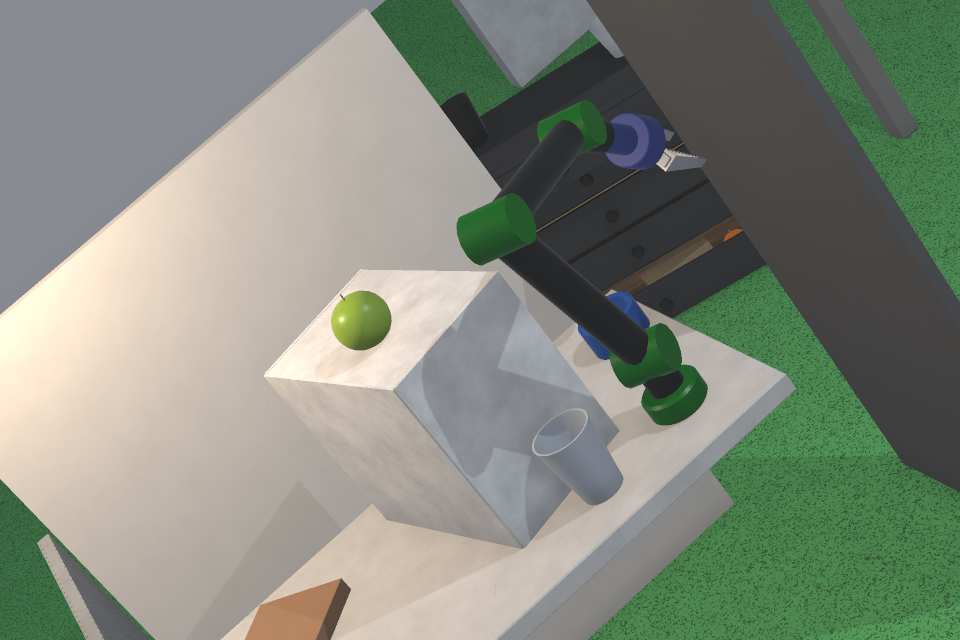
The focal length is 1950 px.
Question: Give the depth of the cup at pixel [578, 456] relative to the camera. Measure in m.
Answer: about 2.48 metres

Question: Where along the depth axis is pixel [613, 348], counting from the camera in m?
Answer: about 2.50 metres

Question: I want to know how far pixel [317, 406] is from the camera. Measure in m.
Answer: about 2.66 metres

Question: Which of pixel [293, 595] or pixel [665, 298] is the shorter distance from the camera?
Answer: pixel [293, 595]

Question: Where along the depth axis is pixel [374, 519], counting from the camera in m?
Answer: about 2.86 metres

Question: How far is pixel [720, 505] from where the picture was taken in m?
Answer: about 3.45 metres

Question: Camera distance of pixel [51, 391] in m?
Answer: about 2.95 metres

